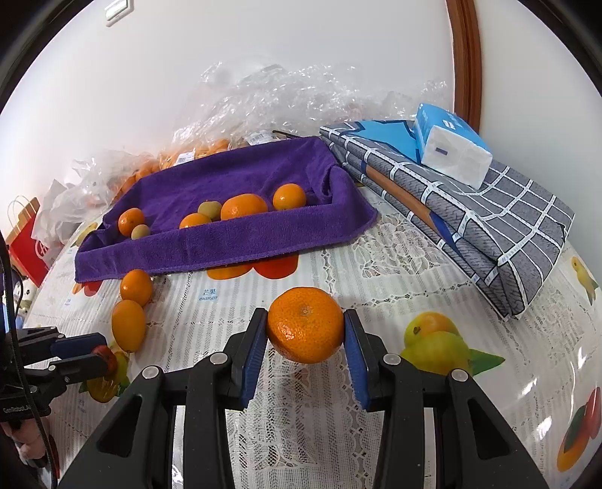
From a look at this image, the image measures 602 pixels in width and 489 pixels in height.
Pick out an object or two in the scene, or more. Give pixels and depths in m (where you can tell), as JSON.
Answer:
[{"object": "folded grey checked cloth", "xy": [470, 226], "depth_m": 0.136}, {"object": "blue tissue pack", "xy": [452, 151], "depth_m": 0.207}, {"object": "orange mandarin", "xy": [306, 324], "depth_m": 0.102}, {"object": "red paper bag", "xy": [34, 248]}]

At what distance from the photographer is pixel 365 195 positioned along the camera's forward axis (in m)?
0.250

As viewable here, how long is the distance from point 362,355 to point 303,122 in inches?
15.92

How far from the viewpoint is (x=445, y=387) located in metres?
0.062

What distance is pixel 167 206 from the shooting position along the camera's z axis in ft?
0.938

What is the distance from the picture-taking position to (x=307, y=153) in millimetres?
303

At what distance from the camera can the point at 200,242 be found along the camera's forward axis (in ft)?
0.591

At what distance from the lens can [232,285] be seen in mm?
179

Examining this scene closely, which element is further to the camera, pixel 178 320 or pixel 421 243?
pixel 421 243

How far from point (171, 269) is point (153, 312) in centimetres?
4.4

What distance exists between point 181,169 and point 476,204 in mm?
416

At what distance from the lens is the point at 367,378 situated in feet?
0.230

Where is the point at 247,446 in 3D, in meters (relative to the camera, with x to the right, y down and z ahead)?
(-0.031, 0.101, 0.090)

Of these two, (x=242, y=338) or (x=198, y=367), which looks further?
(x=242, y=338)

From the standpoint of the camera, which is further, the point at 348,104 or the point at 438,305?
the point at 348,104

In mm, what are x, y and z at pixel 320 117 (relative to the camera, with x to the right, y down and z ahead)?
(28, -265, 383)

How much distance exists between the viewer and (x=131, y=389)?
51 mm

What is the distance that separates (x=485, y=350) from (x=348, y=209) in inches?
5.85
